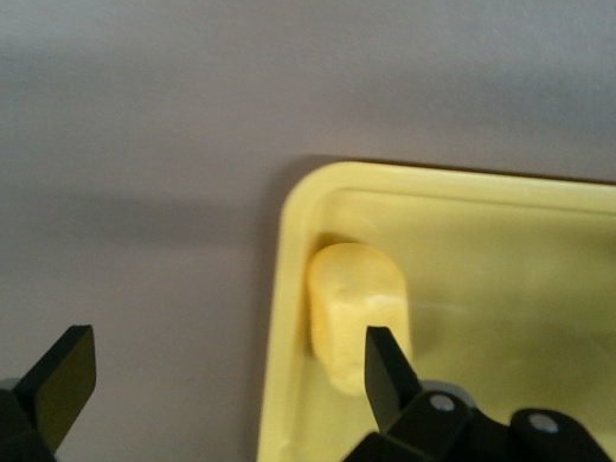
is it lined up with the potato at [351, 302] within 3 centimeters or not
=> no
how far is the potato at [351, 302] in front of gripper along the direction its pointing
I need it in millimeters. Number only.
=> 75
